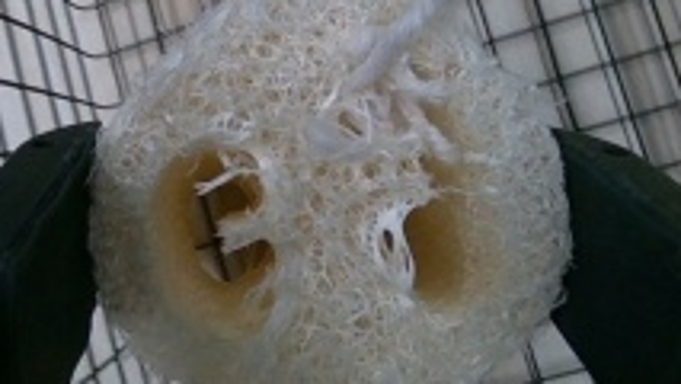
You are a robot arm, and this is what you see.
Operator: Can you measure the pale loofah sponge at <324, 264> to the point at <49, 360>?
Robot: Around 3 cm.
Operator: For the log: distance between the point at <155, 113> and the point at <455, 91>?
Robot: Roughly 3 cm in a straight line.
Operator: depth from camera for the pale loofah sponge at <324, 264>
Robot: I'd say 7 cm.
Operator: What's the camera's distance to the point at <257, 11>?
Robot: The camera is 7 cm from the point at <257, 11>.
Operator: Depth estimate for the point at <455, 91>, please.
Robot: 7 cm, roughly.
